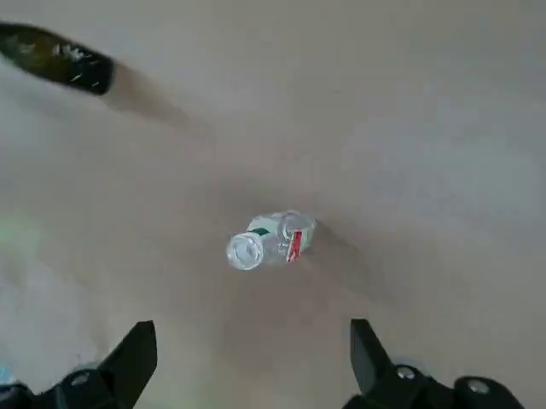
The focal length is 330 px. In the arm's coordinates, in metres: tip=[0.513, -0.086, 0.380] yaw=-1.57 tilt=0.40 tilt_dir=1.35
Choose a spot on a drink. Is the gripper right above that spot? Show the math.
Drink: pixel (268, 242)
Where the gripper would land: (364, 233)
Offset right in the image ≈ -0.092 m
Offset up in the image ≈ 0.003 m
Image right, in the arm's axes = (cos(yaw), sin(yaw)) = (cos(-1.57), sin(-1.57)) = (0.001, -1.000)
Image up, in the arm's axes = (-sin(yaw), cos(yaw)) = (1.000, 0.001)
Move = offset right * image right + offset up * image up = -0.092 * (0.001, -1.000) + 0.003 * (1.000, 0.001) = (0.003, 0.092) m
Target = tip + move = (0.513, -0.086) + (0.003, 0.092) = (0.516, 0.006) m
Length of the move = sqrt(0.003^2 + 0.092^2) = 0.092 m
Lined up (within 0.02 m)? 0.092 >= 0.02, so no
